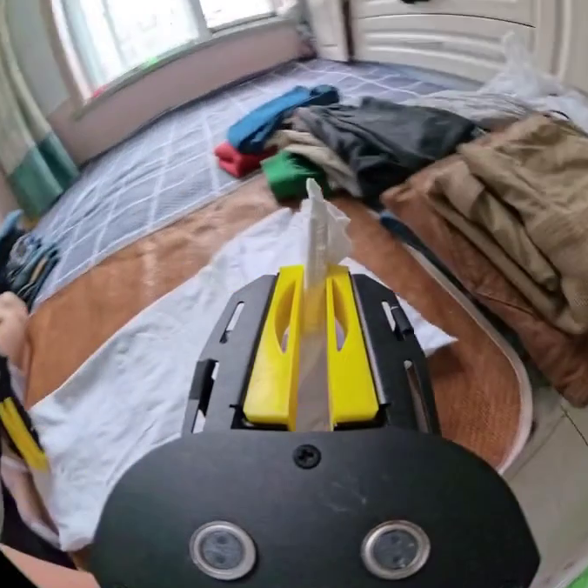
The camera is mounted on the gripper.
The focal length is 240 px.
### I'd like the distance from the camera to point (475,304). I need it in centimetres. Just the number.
24.4

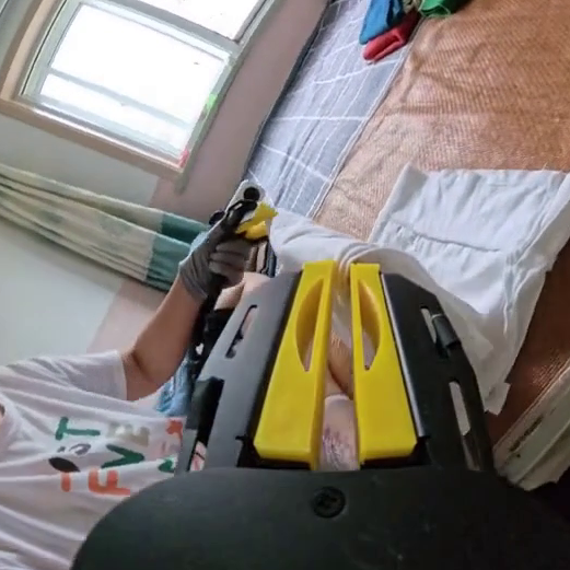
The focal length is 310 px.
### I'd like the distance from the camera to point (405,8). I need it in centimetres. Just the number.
59.2

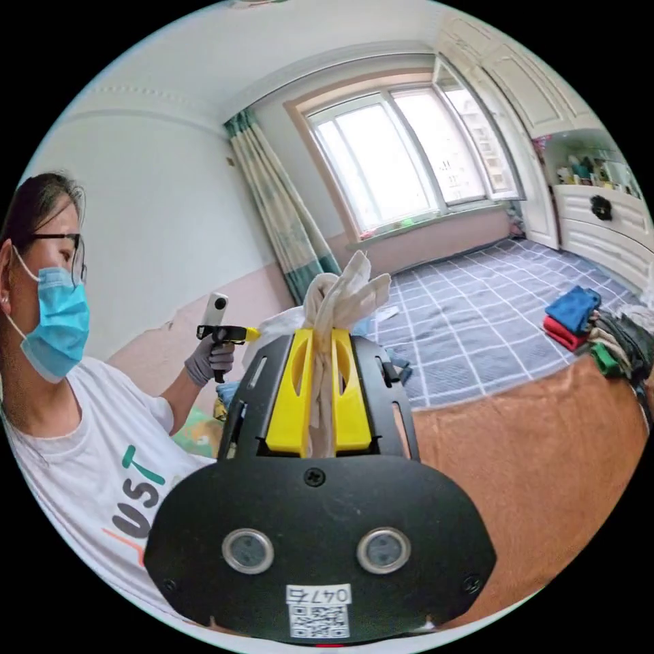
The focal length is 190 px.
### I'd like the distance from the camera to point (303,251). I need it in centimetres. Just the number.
151.4

